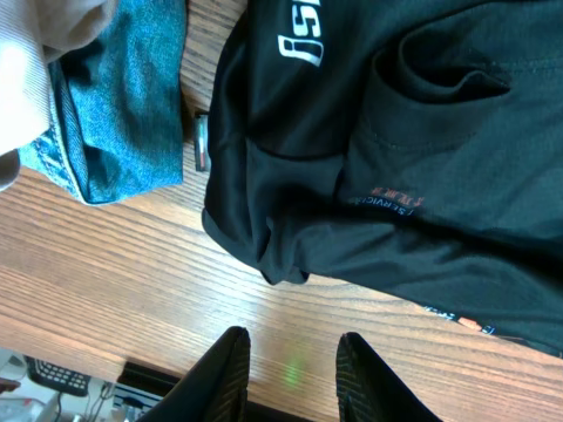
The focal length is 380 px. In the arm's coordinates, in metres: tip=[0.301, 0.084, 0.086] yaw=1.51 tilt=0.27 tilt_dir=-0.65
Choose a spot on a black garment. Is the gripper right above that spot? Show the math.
Black garment: at (441, 156)
Where the gripper would land: (326, 163)
Gap right in the picture ≈ 0.048 m
Gap up in the picture ≈ 0.006 m
Picture right, in the arm's axes = (cos(yaw), sin(yaw)) = (cos(1.51), sin(1.51)) = (0.061, 0.998)
Picture up, in the arm's axes = (-sin(yaw), cos(yaw)) = (-0.998, 0.061)
Move = gap right × picture right + gap up × picture up = 0.048 × (0.061, 0.998) + 0.006 × (-0.998, 0.061) = (-0.003, 0.048) m
Goal = tip + move = (0.301, 0.084) + (-0.003, 0.048) = (0.298, 0.132) m
Distance to move = √((-0.003)² + 0.048²) = 0.048 m
Lined up (within 0.02 m)? 0.048 ≥ 0.02, so no
